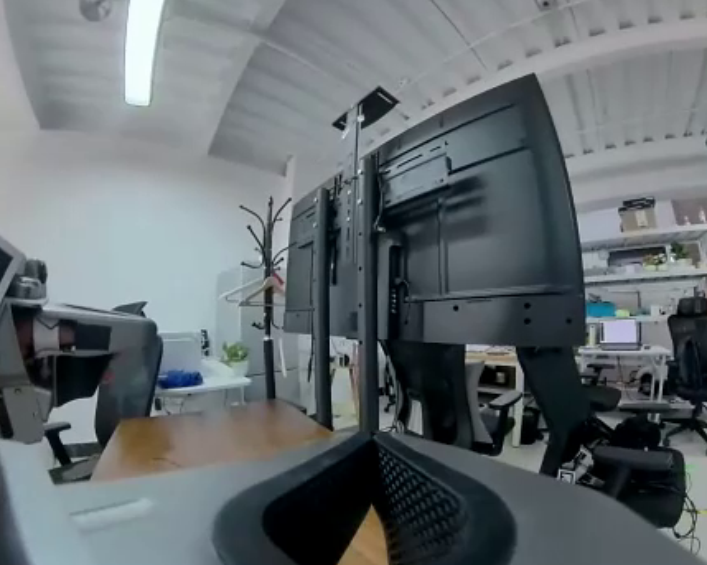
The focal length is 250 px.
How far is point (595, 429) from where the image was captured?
1.810 ft

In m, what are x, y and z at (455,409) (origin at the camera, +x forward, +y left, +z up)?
(0.871, -0.416, -0.516)

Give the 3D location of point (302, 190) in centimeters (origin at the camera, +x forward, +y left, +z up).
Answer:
(263.5, 55.6, 100.1)

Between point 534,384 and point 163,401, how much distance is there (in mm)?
1575

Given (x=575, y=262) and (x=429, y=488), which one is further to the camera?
(x=575, y=262)

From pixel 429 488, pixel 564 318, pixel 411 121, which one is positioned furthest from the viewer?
pixel 411 121

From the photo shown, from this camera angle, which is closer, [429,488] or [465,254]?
[429,488]

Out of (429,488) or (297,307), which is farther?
(297,307)

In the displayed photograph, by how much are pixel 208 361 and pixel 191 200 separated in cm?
150.7

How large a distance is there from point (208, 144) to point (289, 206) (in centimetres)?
102.5

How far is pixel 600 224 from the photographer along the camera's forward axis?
194.6 centimetres

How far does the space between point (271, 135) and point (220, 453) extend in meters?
2.736

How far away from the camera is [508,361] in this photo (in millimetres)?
1609

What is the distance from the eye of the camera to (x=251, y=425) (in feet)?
2.117

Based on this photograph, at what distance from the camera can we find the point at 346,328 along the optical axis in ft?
2.495

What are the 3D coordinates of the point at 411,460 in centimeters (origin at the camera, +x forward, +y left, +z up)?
(7.4, -2.0, -6.5)

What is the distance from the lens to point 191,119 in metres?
1.900

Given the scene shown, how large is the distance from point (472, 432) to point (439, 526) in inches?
41.18

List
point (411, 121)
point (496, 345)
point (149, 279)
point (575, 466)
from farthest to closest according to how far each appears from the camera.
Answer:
point (411, 121) > point (149, 279) > point (575, 466) > point (496, 345)

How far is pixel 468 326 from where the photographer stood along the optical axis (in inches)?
18.39

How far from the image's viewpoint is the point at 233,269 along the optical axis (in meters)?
1.809

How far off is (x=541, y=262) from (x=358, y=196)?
50.6cm

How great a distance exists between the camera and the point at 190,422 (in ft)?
2.087
